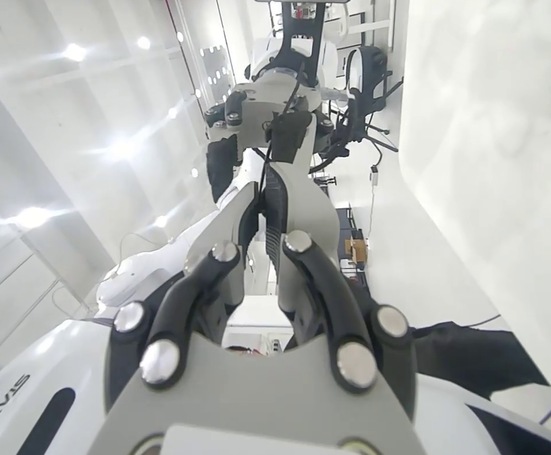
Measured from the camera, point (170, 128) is 5254mm away.
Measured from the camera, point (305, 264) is 83mm away.
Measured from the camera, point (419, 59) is 355mm away.
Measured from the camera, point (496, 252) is 278mm away.
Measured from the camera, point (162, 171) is 5190mm away.
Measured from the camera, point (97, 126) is 3981mm away.
